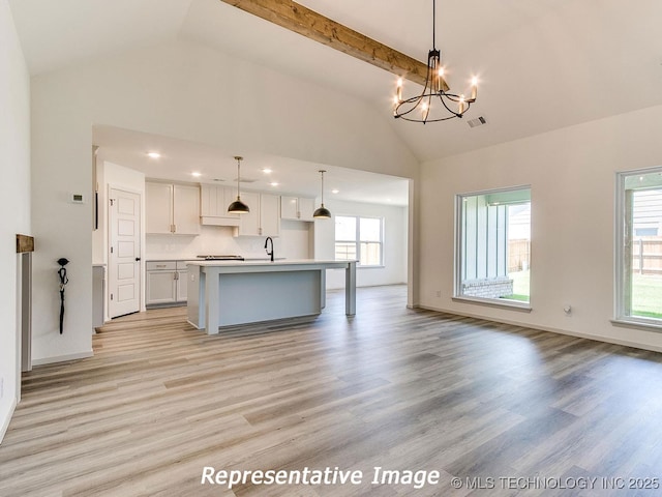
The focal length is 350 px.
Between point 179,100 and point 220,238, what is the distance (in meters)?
4.03

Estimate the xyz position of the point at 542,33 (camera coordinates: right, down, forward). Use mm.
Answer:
(2340, -2374, 3869)

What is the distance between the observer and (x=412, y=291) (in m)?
6.77

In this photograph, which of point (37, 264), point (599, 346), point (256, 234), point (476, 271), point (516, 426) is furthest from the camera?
point (256, 234)

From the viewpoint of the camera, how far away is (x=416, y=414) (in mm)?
2488

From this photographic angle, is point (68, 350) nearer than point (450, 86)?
Yes

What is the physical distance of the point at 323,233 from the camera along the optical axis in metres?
9.44

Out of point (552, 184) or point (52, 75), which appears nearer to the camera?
point (52, 75)

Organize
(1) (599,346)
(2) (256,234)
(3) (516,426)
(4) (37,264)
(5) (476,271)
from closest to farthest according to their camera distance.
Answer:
(3) (516,426)
(4) (37,264)
(1) (599,346)
(5) (476,271)
(2) (256,234)

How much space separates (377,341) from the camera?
439cm

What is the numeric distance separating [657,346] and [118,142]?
692 cm

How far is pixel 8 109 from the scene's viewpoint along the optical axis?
2381 mm

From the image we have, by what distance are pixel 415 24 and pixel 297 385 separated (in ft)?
12.9

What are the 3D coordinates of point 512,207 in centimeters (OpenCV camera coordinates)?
(296, -67, 570)

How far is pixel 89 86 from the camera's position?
3.64 meters

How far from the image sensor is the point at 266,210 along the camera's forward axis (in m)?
8.13

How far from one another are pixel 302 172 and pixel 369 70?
1948 mm

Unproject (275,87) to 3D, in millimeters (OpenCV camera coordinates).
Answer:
(-764, -2222, 4832)

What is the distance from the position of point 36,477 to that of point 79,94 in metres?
3.46

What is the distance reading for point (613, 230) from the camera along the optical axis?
14.4 ft

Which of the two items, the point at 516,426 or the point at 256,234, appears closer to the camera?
the point at 516,426

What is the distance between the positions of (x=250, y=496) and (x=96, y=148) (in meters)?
4.76

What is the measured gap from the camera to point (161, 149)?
469 centimetres
